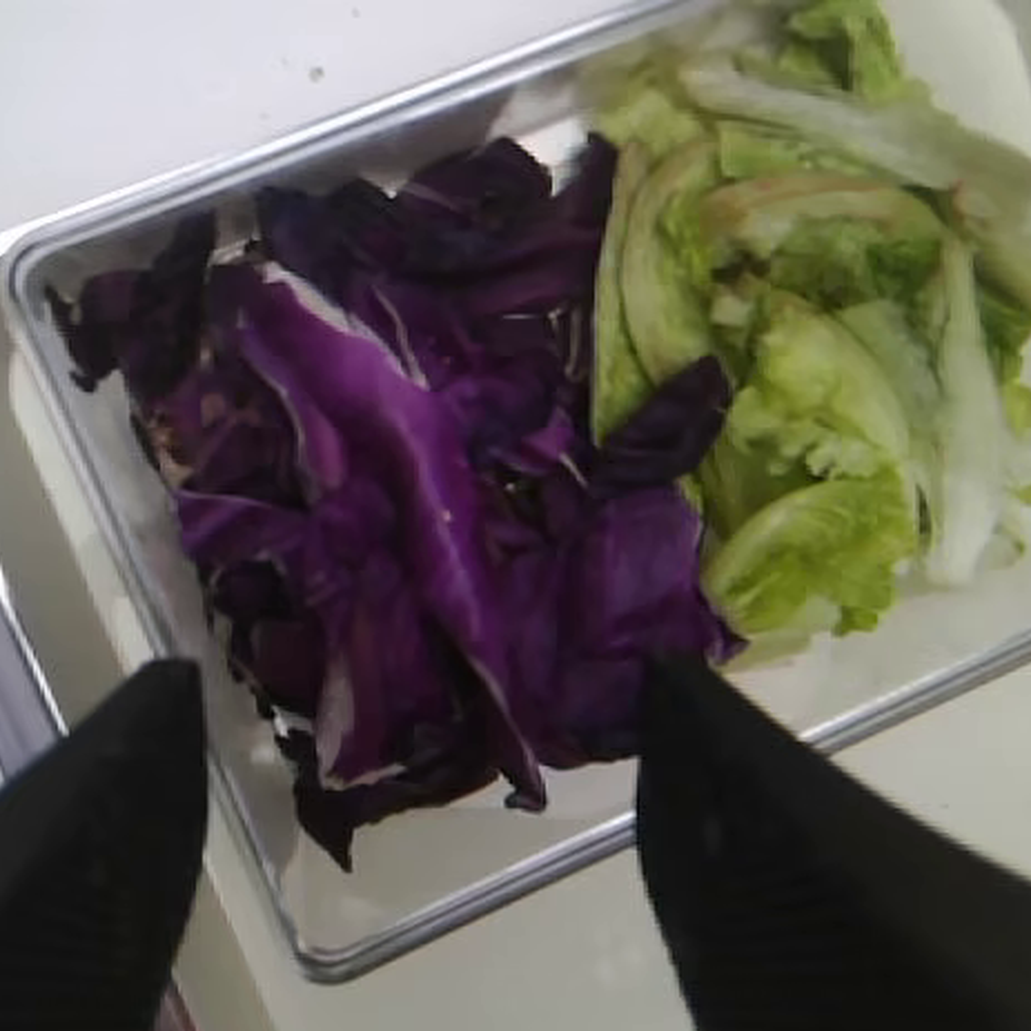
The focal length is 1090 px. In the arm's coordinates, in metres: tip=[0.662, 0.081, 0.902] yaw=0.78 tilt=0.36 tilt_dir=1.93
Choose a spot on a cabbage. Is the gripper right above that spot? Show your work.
Cabbage: pixel (417, 535)
Spot straight below the gripper: (354, 618)
Gap right in the picture: about 0.012 m
Gap up in the picture: about 0.015 m
Picture right, in the arm's axes = (cos(yaw), sin(yaw)) = (cos(0.78), sin(0.78)) = (0.711, 0.703)
Picture up, in the arm's axes = (-sin(yaw), cos(yaw)) = (-0.703, 0.711)
Move = gap right * picture right + gap up * picture up = 0.012 * (0.711, 0.703) + 0.015 * (-0.703, 0.711) = (-0.002, 0.019) m
New position = tip + move = (0.662, 0.081) + (-0.002, 0.019) = (0.660, 0.100) m
Distance to move = sqrt((-0.002)^2 + 0.019^2) = 0.019 m
Lined up (within 0.02 m)? 0.019 < 0.02, so yes
